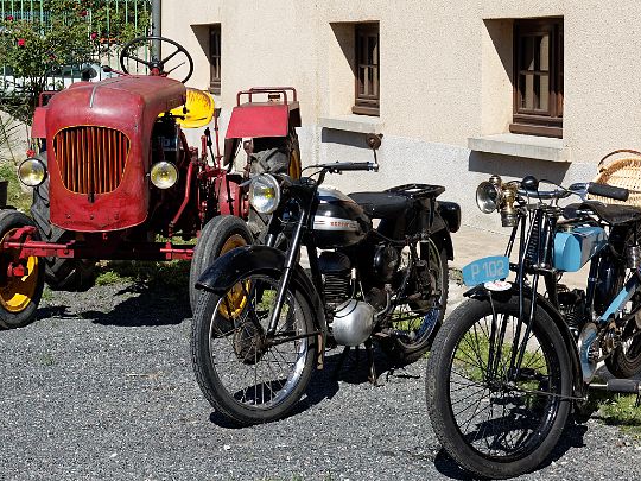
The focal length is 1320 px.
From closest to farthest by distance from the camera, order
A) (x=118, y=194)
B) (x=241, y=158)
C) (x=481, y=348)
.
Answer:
(x=481, y=348) → (x=118, y=194) → (x=241, y=158)

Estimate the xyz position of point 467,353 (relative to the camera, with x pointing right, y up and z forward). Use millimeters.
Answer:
(626, -481, 5619)

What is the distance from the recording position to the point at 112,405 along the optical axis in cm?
639

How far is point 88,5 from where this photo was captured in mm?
18432

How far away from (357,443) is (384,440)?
0.12 m

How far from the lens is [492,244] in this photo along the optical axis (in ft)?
34.5

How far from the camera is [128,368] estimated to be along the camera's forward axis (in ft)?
23.4

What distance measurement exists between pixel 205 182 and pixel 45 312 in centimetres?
137

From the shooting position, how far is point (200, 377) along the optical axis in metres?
5.68

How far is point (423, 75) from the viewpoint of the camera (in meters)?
11.9

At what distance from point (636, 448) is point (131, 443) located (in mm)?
2179

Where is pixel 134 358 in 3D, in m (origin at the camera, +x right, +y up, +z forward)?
(-1.04, -0.66, 7.38)

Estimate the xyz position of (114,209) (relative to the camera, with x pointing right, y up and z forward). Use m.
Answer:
(-1.21, 0.18, 7.71)

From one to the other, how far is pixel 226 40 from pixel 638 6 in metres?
7.82

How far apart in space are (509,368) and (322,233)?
54.2 inches

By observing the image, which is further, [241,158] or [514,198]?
[241,158]

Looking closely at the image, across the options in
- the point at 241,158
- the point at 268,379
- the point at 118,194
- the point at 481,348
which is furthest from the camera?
the point at 241,158

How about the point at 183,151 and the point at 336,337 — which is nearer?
the point at 336,337

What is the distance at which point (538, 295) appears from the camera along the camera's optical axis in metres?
5.19

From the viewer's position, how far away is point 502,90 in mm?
11174

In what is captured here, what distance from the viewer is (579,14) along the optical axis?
9789 millimetres

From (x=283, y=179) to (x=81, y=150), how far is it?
213 cm
